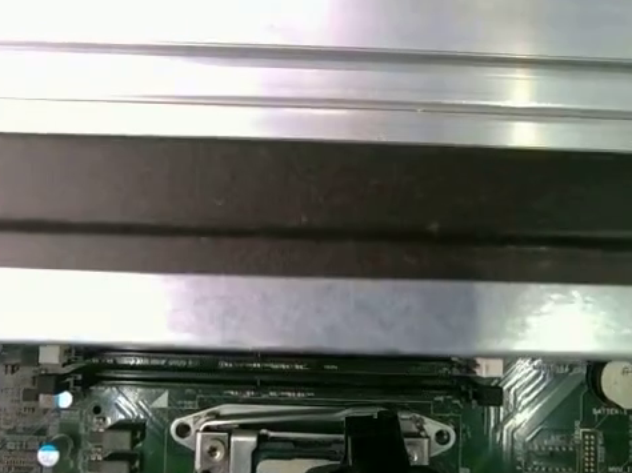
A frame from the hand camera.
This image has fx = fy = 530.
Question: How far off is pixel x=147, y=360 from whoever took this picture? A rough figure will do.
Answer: 191 millimeters

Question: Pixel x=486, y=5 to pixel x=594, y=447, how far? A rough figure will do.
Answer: 183 millimeters

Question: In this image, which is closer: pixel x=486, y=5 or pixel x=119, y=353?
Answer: Pixel x=119, y=353

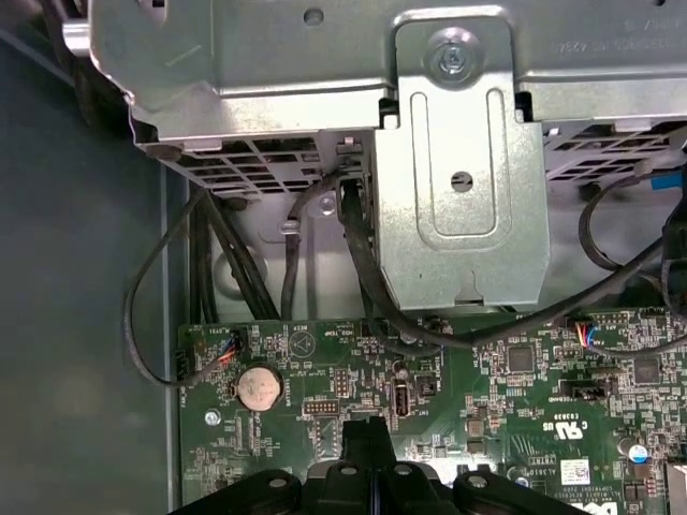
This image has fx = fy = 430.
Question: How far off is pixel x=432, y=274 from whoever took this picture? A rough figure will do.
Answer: 120 millimeters

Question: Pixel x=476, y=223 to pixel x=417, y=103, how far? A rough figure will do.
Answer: 39 millimeters

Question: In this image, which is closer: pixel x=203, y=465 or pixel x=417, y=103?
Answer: Pixel x=417, y=103

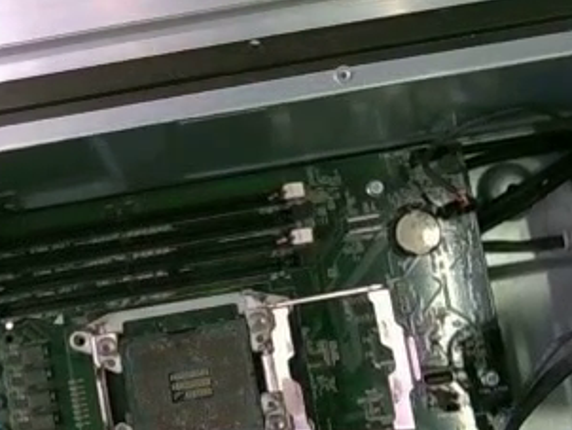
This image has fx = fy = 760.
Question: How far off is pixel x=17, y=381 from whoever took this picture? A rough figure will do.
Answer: 325 millimeters

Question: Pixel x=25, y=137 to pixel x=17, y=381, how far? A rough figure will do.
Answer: 170 millimeters

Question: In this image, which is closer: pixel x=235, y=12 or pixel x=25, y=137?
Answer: Pixel x=25, y=137

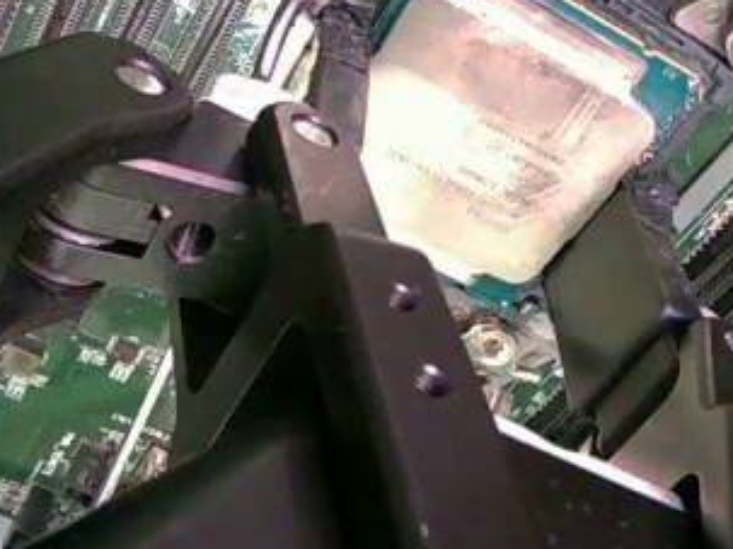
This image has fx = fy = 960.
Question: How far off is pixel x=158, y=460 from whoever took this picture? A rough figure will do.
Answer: 207 millimeters

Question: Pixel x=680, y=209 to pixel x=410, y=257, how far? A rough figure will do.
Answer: 85 millimeters

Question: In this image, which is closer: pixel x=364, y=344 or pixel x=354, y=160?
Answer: Pixel x=364, y=344

